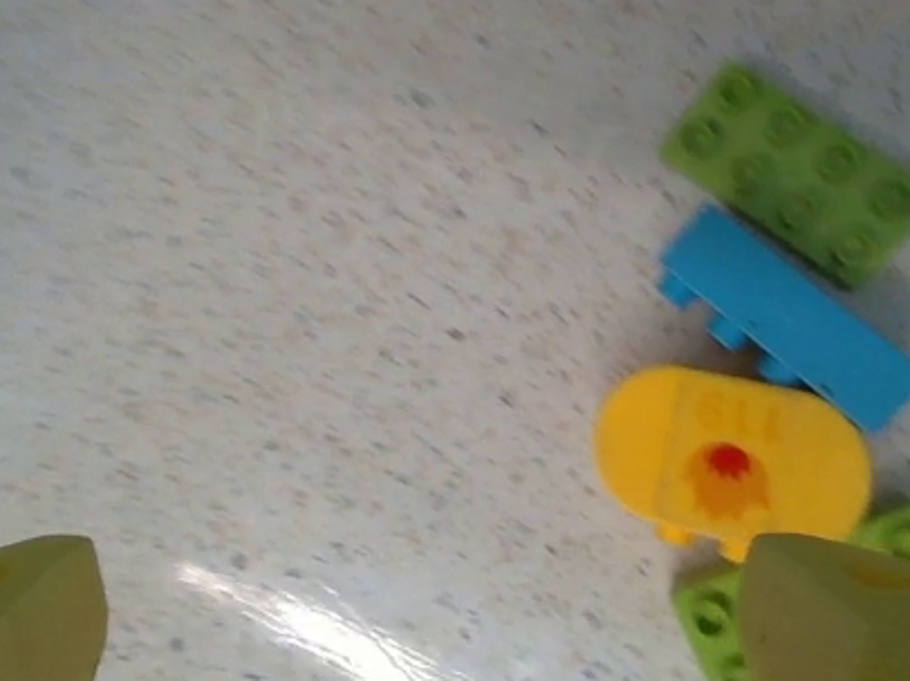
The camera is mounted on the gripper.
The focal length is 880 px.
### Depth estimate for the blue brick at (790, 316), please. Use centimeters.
20.6cm

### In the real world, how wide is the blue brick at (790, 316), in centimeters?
2.1cm

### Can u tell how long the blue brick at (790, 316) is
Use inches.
2.5in

